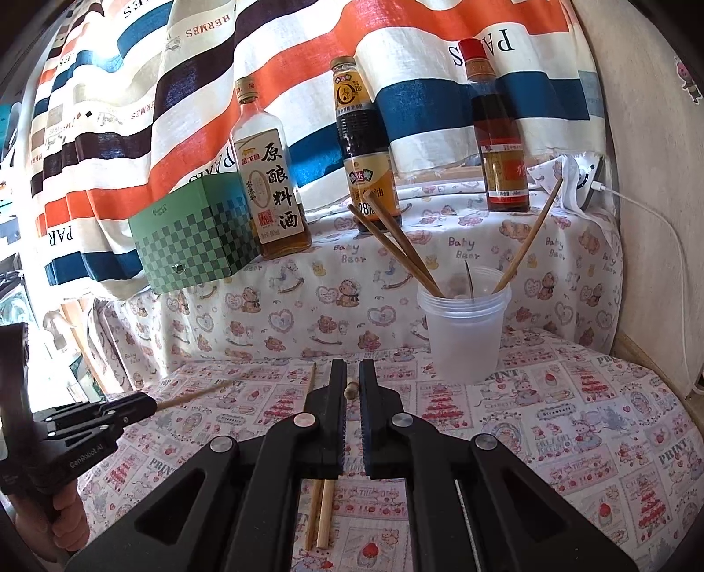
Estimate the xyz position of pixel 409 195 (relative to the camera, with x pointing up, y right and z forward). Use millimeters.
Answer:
(155, 87, 386)

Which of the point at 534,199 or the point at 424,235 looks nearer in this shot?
the point at 424,235

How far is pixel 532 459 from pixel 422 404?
0.413 feet

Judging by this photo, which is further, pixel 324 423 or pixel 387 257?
pixel 387 257

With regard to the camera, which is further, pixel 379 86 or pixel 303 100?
pixel 303 100

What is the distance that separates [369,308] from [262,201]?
188 millimetres

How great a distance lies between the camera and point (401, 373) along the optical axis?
30.4 cm

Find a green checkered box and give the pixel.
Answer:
(194, 240)

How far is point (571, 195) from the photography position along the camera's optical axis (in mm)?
252

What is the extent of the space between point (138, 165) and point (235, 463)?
0.573 metres

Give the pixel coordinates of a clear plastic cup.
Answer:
(464, 335)

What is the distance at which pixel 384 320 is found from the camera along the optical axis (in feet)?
1.105

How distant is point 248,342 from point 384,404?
0.326 m

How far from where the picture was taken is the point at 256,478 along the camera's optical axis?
0.053 metres

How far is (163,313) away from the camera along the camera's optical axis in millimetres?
379

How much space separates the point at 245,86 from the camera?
0.816ft

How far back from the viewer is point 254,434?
250 mm

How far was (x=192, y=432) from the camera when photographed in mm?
258

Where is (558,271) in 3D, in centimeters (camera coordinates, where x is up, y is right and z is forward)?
(3.2, 26.6, 27.3)
